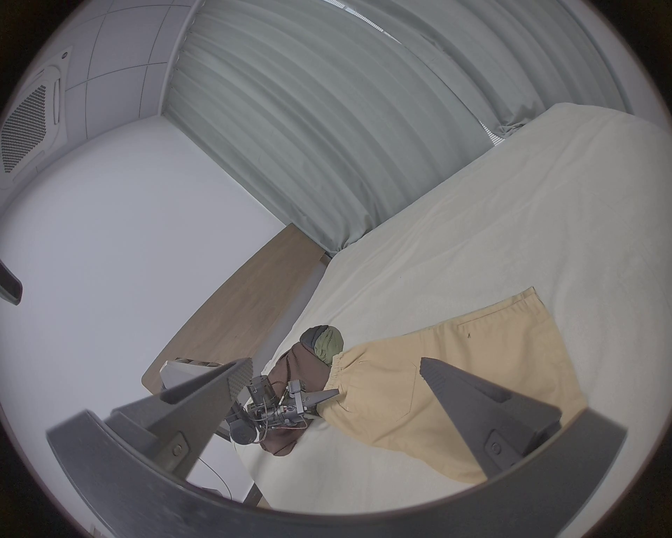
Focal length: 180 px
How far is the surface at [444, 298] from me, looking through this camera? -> 0.383 m
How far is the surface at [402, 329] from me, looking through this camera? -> 0.420 m
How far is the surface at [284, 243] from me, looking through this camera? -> 1.379 m
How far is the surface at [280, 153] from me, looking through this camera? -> 1.165 m
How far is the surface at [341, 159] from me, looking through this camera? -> 1.090 m
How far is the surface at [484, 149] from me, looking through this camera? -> 0.716 m
